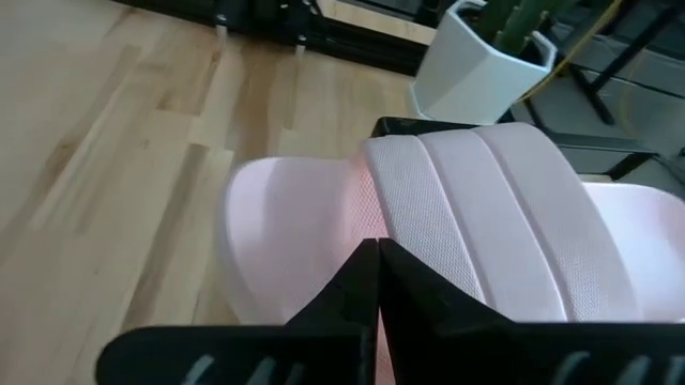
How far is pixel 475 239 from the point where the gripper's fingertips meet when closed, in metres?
0.031

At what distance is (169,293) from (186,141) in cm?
15.9

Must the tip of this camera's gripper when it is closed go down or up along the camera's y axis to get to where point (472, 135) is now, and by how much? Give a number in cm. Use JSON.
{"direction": "up", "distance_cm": 4.2}

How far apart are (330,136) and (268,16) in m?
0.202

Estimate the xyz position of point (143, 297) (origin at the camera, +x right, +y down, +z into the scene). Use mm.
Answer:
(-152, 77, 254)

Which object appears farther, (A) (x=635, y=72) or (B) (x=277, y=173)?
(A) (x=635, y=72)

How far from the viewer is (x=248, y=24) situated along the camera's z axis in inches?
18.57

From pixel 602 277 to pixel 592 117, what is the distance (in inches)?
126.44

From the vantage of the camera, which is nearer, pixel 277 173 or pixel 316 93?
pixel 277 173

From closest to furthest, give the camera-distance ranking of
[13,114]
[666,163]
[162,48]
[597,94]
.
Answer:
1. [13,114]
2. [162,48]
3. [666,163]
4. [597,94]

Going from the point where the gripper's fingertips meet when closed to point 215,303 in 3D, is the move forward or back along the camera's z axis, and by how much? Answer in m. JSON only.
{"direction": "forward", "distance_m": 0.157}

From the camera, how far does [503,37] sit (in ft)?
1.247

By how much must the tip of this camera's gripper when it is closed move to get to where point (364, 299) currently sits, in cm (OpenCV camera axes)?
(-0.8, 0.2, -4.3)

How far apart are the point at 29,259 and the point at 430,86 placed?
1.390 ft

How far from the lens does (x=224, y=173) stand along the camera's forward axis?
34.0 centimetres

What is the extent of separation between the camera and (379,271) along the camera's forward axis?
8.4 centimetres

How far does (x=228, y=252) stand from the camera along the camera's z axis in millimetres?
125

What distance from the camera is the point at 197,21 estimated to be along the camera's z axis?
0.470m

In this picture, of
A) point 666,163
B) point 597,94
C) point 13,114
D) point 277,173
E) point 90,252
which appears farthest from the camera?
point 597,94

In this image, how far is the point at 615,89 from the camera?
10.099ft

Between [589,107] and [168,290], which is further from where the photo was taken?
[589,107]

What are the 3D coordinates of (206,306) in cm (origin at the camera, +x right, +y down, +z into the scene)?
(-10.9, 8.6, 26.4)

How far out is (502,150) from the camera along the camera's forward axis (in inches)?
5.21

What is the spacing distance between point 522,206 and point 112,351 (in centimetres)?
12.0

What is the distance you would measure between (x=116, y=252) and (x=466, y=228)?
10.61 inches

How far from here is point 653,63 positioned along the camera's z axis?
3740 millimetres

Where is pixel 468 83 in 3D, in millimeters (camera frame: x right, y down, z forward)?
(134, -124, 391)
